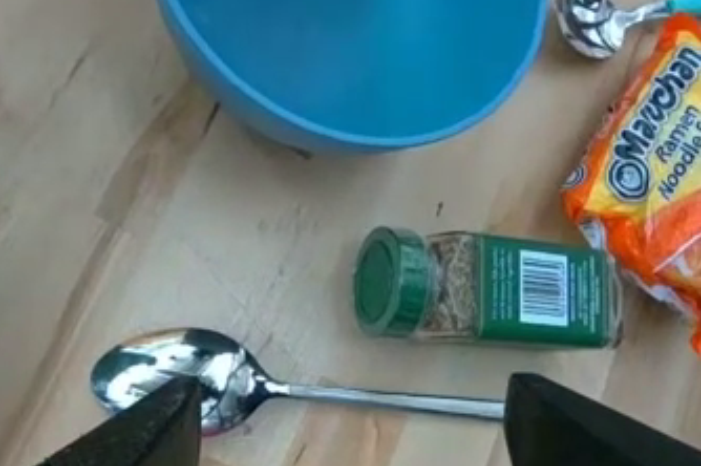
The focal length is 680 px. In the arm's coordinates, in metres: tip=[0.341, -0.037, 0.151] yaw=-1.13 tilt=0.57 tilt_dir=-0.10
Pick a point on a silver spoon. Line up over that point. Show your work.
Silver spoon: pixel (202, 353)
Where the gripper would land: (190, 386)
Error right in the image ≈ 0.003 m
Error up in the image ≈ 0.013 m
Image right, in the arm's axes = (cos(yaw), sin(yaw)) = (cos(-1.13), sin(-1.13)) = (0.427, -0.904)
Image up, in the arm's axes = (-sin(yaw), cos(yaw)) = (0.904, 0.427)
Move = error right × image right + error up × image up = 0.003 × (0.427, -0.904) + 0.013 × (0.904, 0.427) = (0.013, 0.003) m
New position = tip + move = (0.341, -0.037) + (0.013, 0.003) = (0.354, -0.034) m
Length of the move = √(0.013² + 0.003²) = 0.013 m
Already lined up (within 0.02 m)? 0.013 < 0.02, so yes
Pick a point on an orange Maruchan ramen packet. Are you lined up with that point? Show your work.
Orange Maruchan ramen packet: pixel (689, 183)
Where the gripper would land: (190, 386)
Error right in the image ≈ 0.219 m
Error up in the image ≈ 0.090 m
Image right, in the arm's axes = (cos(yaw), sin(yaw)) = (cos(-1.13), sin(-1.13)) = (0.427, -0.904)
Image up, in the arm's axes = (-sin(yaw), cos(yaw)) = (0.904, 0.427)
Move = error right × image right + error up × image up = 0.219 × (0.427, -0.904) + 0.090 × (0.904, 0.427) = (0.175, -0.160) m
New position = tip + move = (0.341, -0.037) + (0.175, -0.160) = (0.516, -0.197) m
Length of the move = √(0.175² + (-0.160)²) = 0.237 m
Lined up (within 0.02 m)? 0.237 ≥ 0.02, so no
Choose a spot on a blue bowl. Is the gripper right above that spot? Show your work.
Blue bowl: pixel (353, 7)
Where the gripper would land: (190, 386)
Error right in the image ≈ 0.066 m
Error up in the image ≈ 0.164 m
Image right, in the arm's axes = (cos(yaw), sin(yaw)) = (cos(-1.13), sin(-1.13)) = (0.427, -0.904)
Image up, in the arm's axes = (-sin(yaw), cos(yaw)) = (0.904, 0.427)
Move = error right × image right + error up × image up = 0.066 × (0.427, -0.904) + 0.164 × (0.904, 0.427) = (0.176, 0.010) m
New position = tip + move = (0.341, -0.037) + (0.176, 0.010) = (0.517, -0.027) m
Length of the move = √(0.176² + 0.010²) = 0.176 m
Lined up (within 0.02 m)? 0.176 ≥ 0.02, so no
